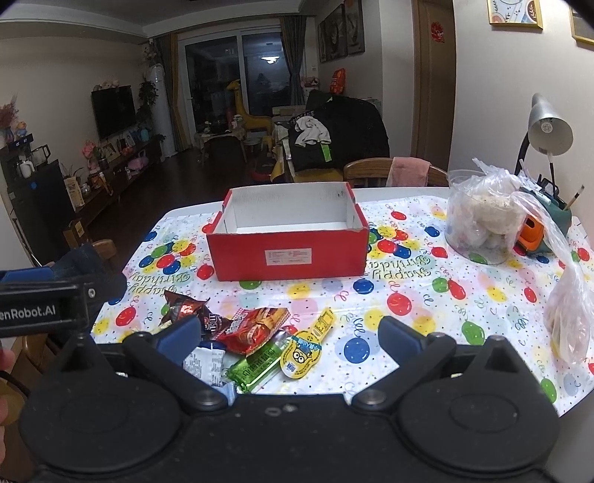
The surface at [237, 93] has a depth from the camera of 4.22 metres.
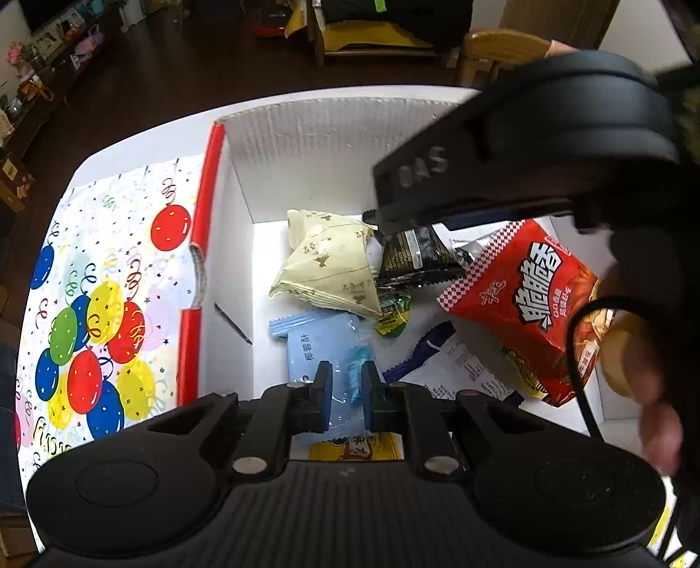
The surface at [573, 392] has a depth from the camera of 0.15 metres.
